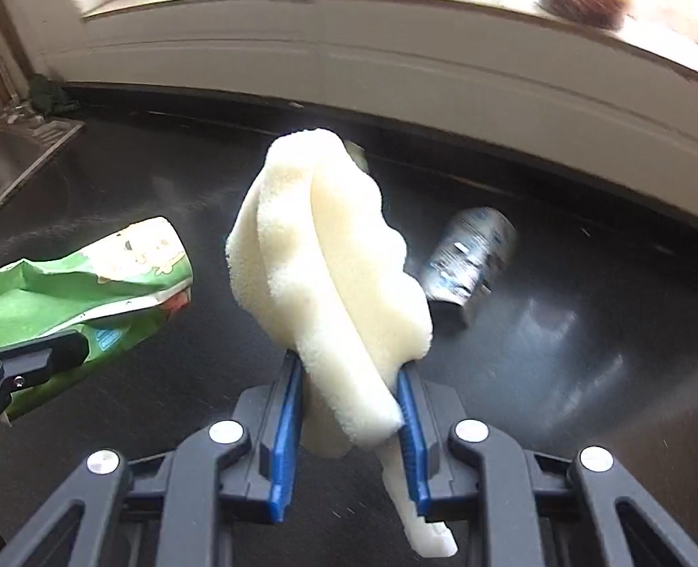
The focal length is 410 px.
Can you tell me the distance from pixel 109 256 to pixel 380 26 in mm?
288

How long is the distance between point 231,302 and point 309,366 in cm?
24.7

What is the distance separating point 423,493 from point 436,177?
0.36 meters

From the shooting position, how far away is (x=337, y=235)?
10.0cm

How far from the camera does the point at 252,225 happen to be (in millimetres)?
107

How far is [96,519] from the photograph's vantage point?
0.05 metres

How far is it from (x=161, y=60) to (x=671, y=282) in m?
0.65

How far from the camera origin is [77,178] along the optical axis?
459 millimetres

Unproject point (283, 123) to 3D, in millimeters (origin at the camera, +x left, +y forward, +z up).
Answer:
(74, 437, 180)

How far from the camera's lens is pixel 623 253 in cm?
31.7

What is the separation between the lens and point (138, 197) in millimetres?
416

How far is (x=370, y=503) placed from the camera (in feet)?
0.75

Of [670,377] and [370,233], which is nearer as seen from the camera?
[370,233]

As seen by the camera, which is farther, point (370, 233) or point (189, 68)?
point (189, 68)

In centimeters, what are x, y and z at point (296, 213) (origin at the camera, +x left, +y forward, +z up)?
(1.2, 9.2, 1.6)

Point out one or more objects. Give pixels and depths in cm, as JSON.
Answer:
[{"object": "crumpled cream foam sheet", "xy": [326, 305], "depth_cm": 9.1}, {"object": "black counter", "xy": [649, 418], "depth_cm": 23.1}, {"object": "green wrapper", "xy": [78, 292], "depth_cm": 16.5}]

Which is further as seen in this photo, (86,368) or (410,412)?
(86,368)

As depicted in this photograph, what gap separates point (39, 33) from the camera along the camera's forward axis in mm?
524
